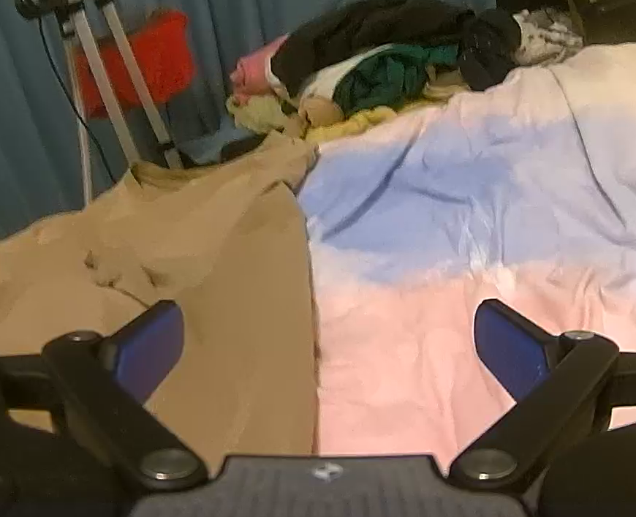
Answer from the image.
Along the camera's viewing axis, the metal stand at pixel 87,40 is 1019 millimeters out.
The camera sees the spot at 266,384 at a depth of 340 millimeters.
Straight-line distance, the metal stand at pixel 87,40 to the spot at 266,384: 981 millimeters.
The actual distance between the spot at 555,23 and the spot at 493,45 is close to 365 millimeters.
